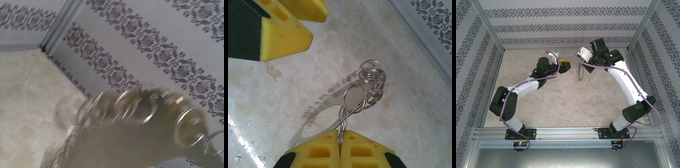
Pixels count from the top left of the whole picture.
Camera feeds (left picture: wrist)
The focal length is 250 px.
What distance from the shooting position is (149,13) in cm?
67.1

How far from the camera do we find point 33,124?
1.531ft

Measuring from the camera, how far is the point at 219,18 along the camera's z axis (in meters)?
0.613

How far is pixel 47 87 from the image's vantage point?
1.939 feet

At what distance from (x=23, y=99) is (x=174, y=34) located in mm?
402

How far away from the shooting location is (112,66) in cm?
73.1

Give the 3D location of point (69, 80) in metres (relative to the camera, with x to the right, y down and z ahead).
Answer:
(-0.118, -0.009, 0.684)

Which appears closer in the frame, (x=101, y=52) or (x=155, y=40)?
(x=155, y=40)

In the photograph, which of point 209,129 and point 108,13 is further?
point 108,13

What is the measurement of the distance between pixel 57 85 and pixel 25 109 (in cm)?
15.8

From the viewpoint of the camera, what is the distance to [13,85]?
51.4 centimetres

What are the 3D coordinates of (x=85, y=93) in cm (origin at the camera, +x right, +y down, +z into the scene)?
(-8.4, 2.8, 77.9)

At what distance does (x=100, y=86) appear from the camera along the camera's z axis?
0.755 metres

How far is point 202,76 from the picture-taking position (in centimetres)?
64.5

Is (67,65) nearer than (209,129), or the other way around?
(209,129)

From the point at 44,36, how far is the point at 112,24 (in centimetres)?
21.7

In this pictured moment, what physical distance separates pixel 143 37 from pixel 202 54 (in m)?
0.150

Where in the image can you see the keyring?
[189,128]
